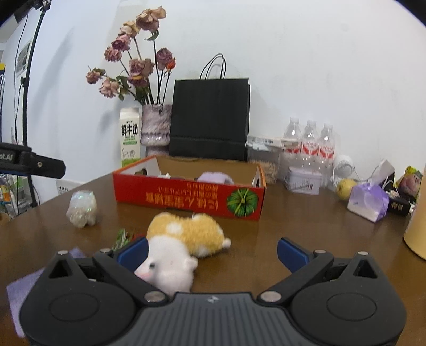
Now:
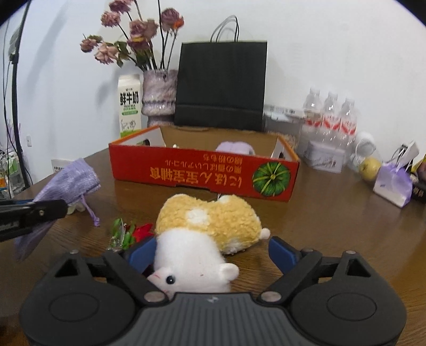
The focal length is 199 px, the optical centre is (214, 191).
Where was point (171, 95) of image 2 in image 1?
[166, 128]
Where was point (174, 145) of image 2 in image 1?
[167, 174]
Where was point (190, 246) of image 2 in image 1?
[167, 246]
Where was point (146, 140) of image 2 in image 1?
[144, 169]
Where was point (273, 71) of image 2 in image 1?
[257, 103]
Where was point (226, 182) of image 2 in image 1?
[206, 206]
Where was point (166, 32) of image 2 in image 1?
[161, 71]
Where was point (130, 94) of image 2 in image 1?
[130, 126]
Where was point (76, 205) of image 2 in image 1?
[86, 221]
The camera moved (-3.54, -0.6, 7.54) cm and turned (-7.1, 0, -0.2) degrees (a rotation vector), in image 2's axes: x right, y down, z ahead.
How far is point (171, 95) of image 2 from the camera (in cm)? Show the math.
In image 1: (166, 128)
Lens distortion: too large to triangulate
Depth by eye ~ 54.5 cm
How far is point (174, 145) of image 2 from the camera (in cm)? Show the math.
In image 1: (167, 174)
Lens distortion: small
With the camera's turn undone = (167, 174) rotated by (7.1, 0, 0.2) degrees = (166, 149)
Parallax in x = 166 - 174 = -8 px, too small to triangulate
Depth by eye ~ 54.0 cm
